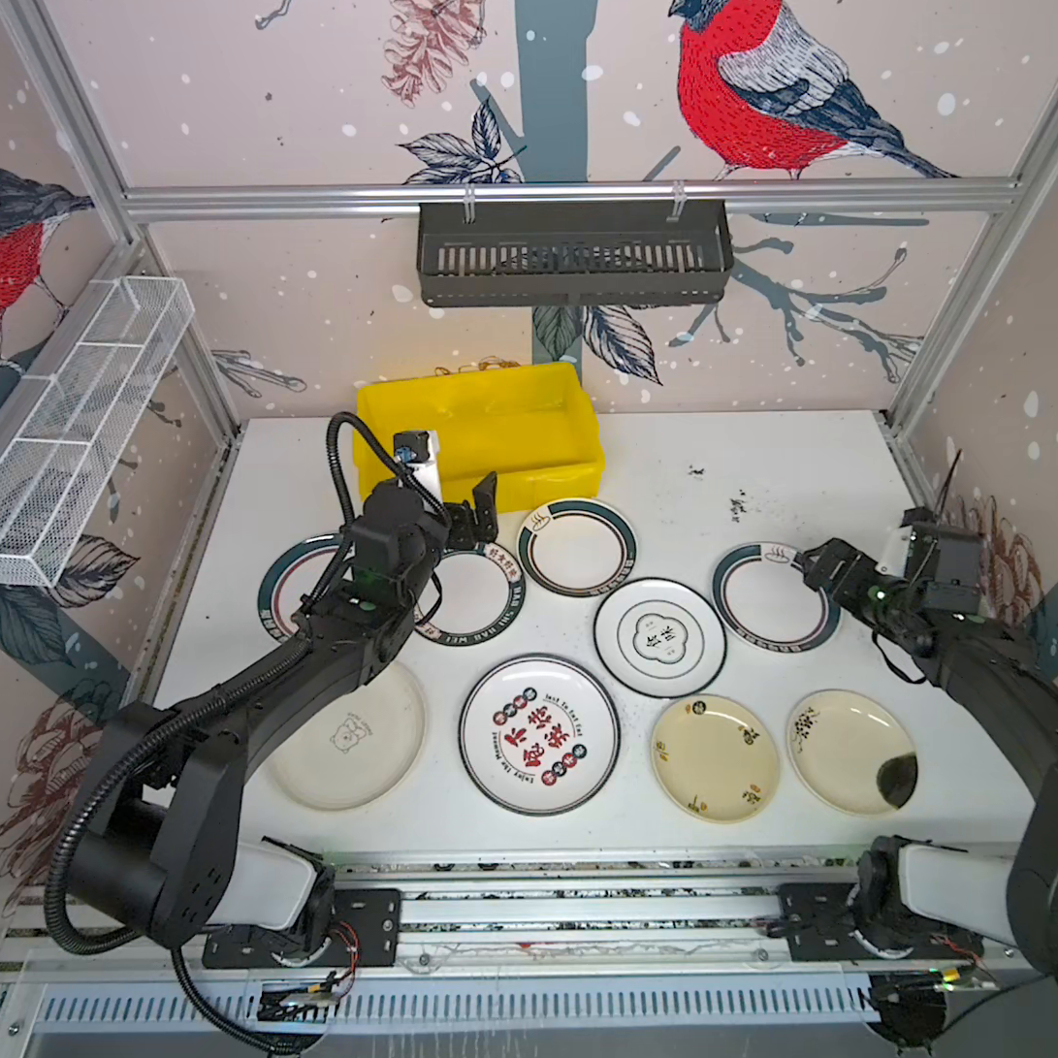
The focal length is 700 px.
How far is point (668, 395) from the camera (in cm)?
126.4
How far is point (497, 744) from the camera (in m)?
0.872
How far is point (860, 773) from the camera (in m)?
0.847
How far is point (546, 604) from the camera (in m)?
1.000
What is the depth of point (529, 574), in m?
1.024
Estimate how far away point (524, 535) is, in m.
1.075
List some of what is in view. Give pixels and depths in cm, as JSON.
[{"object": "white plate red characters", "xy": [539, 734], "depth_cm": 88.0}]
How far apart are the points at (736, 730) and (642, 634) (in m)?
0.170
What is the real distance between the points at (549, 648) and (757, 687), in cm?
28.0
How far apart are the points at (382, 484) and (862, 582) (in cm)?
56.0
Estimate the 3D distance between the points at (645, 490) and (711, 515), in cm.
11.1
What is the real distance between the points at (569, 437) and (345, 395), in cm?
40.6
